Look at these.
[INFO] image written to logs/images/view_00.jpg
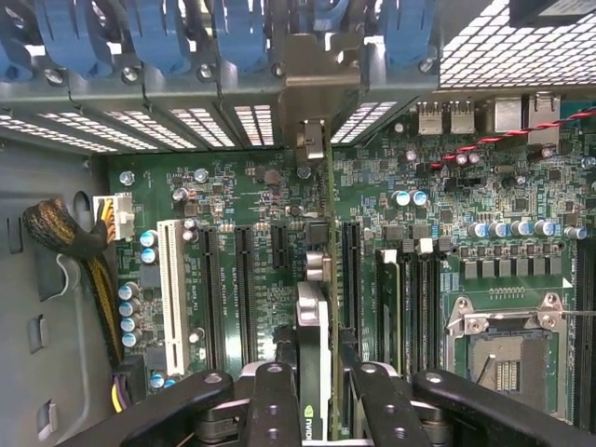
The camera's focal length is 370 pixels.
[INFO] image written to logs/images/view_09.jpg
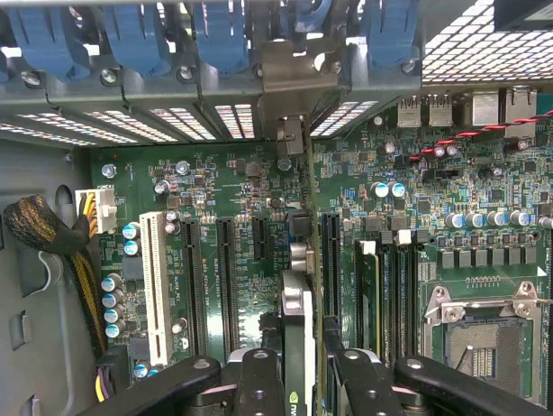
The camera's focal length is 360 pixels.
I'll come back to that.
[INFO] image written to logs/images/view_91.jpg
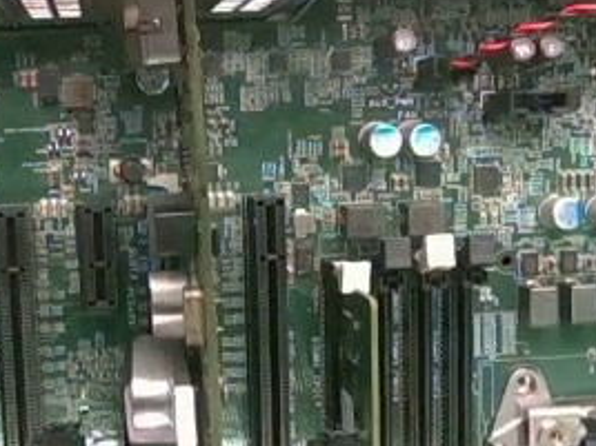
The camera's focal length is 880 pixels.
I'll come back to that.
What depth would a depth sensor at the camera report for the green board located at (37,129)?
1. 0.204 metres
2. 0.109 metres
1
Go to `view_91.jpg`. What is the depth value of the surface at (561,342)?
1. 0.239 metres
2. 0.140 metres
1
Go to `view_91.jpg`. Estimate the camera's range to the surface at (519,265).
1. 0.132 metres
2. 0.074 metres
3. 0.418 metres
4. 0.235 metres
4
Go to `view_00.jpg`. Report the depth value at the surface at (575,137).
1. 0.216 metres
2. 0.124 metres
1
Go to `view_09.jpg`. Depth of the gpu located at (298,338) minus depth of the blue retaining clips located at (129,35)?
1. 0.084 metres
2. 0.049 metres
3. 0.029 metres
2
